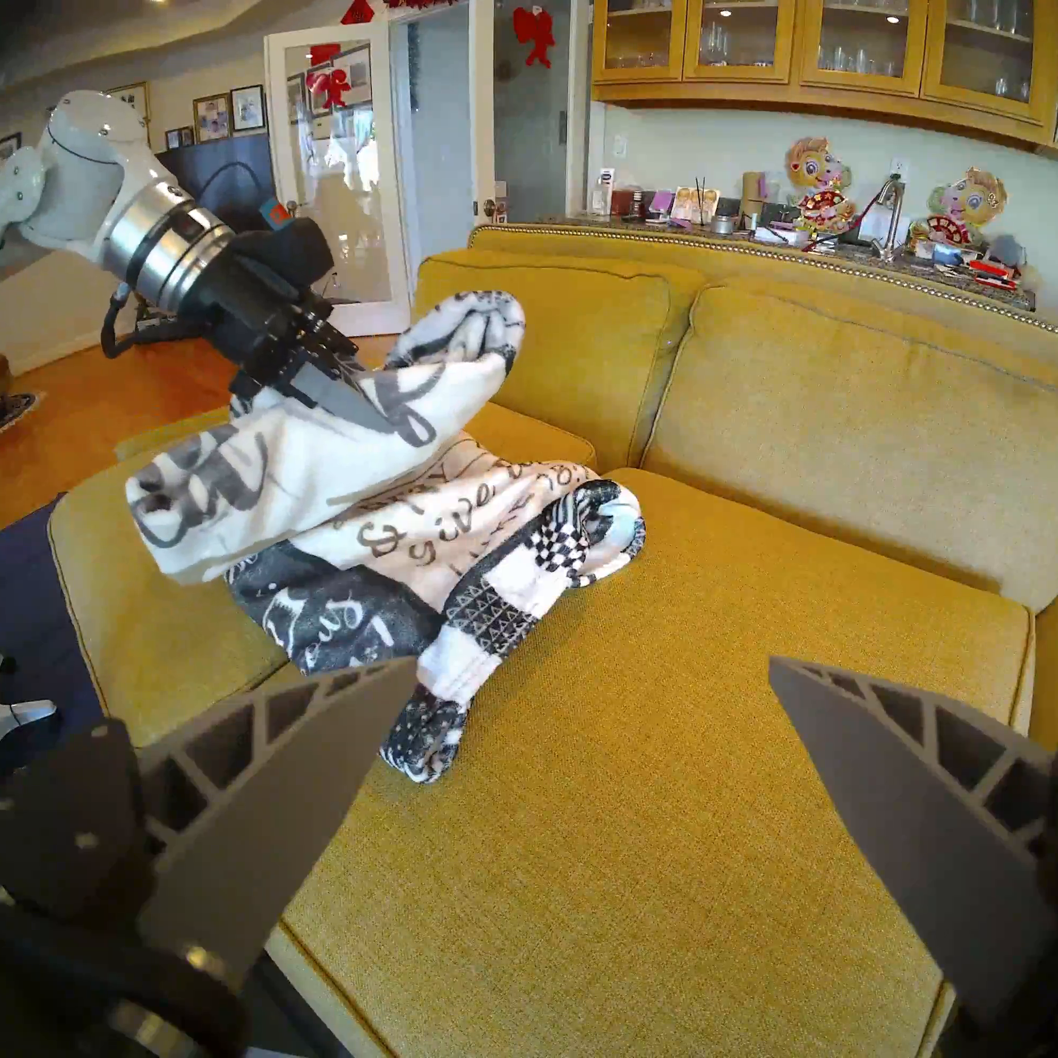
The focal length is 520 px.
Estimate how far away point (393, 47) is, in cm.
264.8
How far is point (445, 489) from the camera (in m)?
0.48
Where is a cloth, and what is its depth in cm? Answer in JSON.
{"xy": [240, 486], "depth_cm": 36.0}
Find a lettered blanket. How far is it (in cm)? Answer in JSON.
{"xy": [449, 548], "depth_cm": 44.5}
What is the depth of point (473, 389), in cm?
38.9
